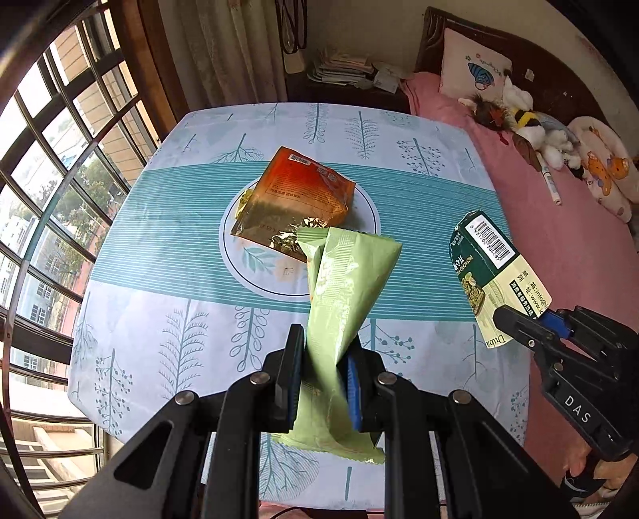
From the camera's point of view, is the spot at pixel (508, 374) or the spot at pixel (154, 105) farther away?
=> The spot at pixel (154, 105) is further.
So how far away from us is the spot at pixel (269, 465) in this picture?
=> It's 18.5 cm away.
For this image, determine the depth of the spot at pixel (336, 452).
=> Estimated at 9.1 cm.
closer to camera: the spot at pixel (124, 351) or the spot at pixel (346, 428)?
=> Looks like the spot at pixel (346, 428).
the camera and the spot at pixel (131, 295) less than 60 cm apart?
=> Yes
